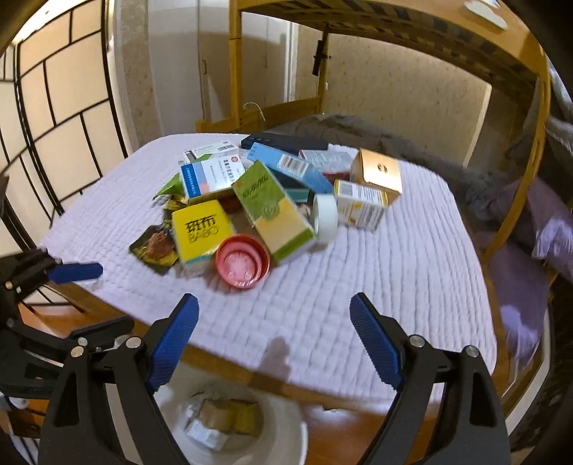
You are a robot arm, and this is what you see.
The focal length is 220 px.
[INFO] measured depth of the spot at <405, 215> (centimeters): 26.8
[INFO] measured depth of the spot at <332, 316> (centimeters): 17.4
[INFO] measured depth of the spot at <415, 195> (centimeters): 30.7
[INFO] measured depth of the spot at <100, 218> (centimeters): 25.6
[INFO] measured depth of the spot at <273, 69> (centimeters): 182.0
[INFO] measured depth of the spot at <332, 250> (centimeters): 22.3
